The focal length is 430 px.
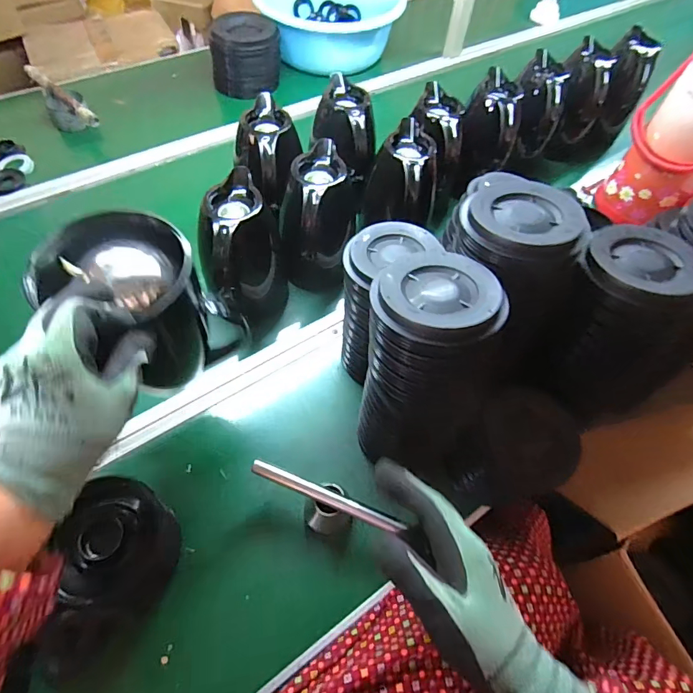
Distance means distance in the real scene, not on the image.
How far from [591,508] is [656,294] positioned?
16.42 inches

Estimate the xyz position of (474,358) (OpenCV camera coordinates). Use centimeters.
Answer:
(16.8, 1.6, 57.0)

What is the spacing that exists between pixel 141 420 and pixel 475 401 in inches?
18.20

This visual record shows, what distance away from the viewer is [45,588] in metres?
0.309

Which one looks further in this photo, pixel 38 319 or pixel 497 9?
pixel 497 9

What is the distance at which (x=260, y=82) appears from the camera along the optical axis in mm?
1063

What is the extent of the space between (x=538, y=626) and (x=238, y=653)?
0.338 m

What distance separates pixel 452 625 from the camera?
0.280 metres

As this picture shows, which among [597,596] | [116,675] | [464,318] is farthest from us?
[597,596]

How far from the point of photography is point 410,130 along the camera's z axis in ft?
2.276

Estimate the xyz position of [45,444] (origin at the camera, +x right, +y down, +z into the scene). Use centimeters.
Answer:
(-19.2, 6.2, 27.7)

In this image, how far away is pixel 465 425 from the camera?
58.5cm

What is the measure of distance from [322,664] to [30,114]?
115.1 cm

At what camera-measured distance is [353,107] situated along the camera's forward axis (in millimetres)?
713

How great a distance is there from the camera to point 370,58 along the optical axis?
113.6 cm

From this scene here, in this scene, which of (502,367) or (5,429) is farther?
(502,367)

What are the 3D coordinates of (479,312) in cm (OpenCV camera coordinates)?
(11.5, -2.9, 37.4)

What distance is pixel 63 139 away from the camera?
943 millimetres

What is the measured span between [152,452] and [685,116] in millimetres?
991

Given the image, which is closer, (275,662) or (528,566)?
(528,566)

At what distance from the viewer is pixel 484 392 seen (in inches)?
22.28

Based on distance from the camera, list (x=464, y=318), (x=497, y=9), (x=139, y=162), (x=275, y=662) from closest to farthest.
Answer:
(x=464, y=318), (x=275, y=662), (x=139, y=162), (x=497, y=9)

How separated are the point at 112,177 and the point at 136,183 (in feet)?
0.142
